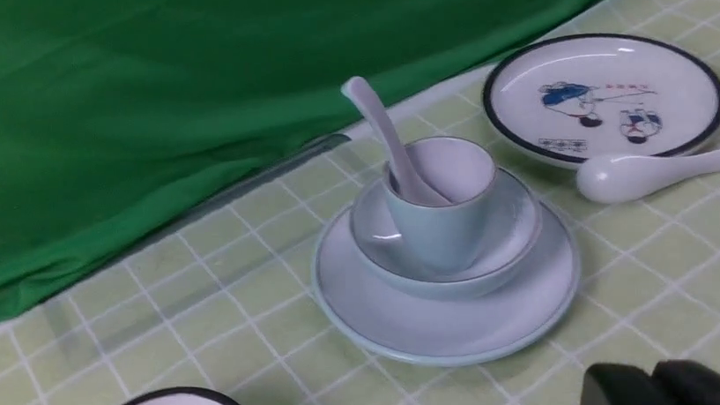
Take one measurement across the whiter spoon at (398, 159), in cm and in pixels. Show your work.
Real span ≈ 9.7 cm
Endpoints: (346, 82), (430, 206)
Span in the image = sqrt((430 - 346)^2 + (206 - 82)^2) = 150 px
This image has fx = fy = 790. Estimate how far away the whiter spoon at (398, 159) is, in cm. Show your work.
Depth = focal length * real span / span in the image = 790 * 9.7 / 150 = 51.1 cm
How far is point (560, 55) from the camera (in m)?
0.724
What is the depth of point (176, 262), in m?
0.611
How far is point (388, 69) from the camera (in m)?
0.712
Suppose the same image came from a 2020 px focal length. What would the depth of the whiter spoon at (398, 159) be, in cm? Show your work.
Depth = focal length * real span / span in the image = 2020 * 9.7 / 150 = 130.6 cm
